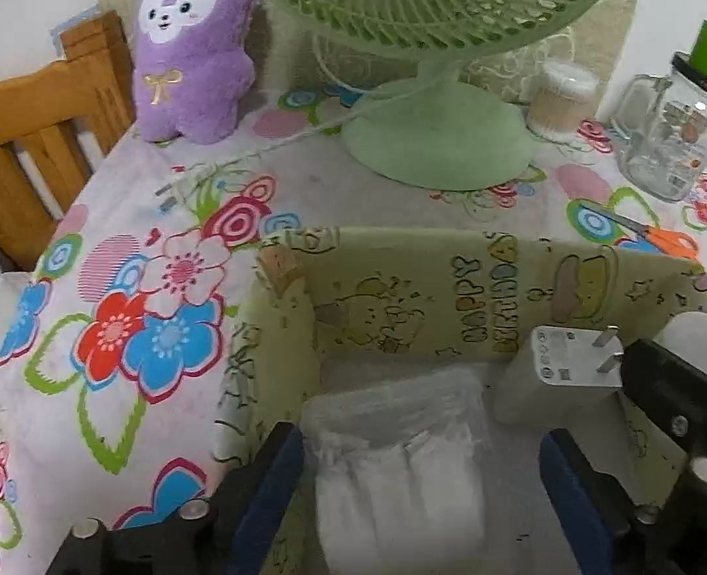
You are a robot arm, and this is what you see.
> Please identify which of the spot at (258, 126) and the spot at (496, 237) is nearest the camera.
the spot at (496, 237)
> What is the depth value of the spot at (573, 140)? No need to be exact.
36 cm
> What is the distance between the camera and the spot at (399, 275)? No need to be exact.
16 cm
